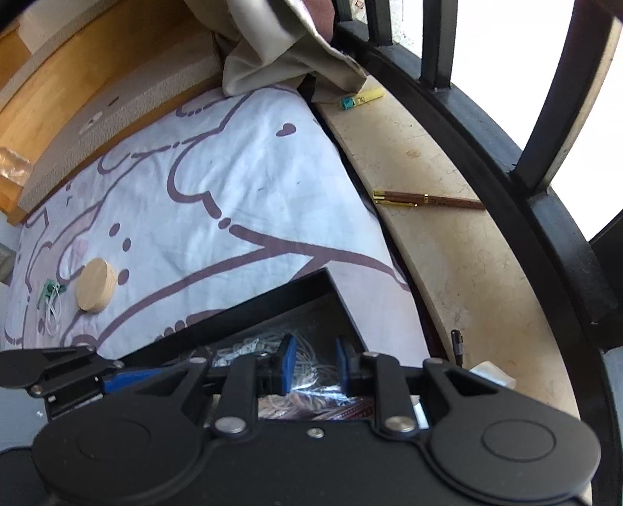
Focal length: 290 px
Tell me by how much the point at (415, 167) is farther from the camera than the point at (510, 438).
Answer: Close to 28.6 cm.
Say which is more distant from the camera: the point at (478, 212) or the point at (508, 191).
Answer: The point at (478, 212) is the farther one.
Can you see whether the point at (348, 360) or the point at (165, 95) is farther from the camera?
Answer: The point at (165, 95).
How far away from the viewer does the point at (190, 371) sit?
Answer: I'd estimate 8.0 cm.
